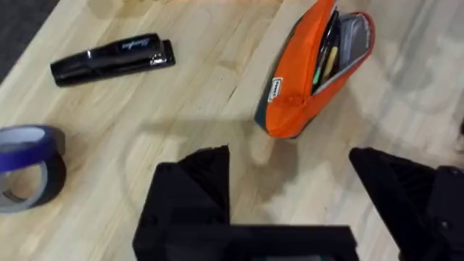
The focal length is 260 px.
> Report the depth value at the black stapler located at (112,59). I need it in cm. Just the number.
37.4
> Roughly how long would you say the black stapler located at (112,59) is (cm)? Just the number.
17.3
